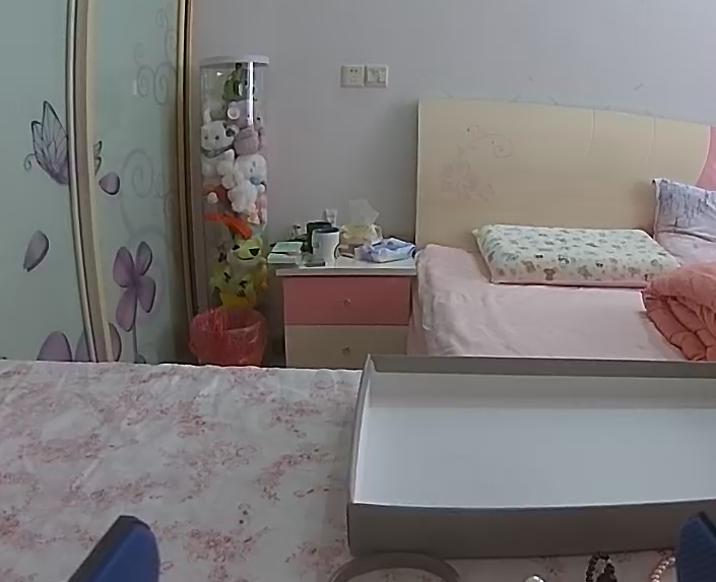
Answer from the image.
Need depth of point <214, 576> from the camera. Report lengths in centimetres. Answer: That's 29.0 cm.
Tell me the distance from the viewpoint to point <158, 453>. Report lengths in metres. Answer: Its depth is about 0.412 m.
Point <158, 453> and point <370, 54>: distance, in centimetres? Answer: Roughly 208.9 cm in a straight line.
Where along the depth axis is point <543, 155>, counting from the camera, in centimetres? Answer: It's 223.4 cm away.
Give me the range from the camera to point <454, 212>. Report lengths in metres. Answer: I'd estimate 2.288 m.
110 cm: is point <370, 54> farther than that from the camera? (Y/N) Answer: Y
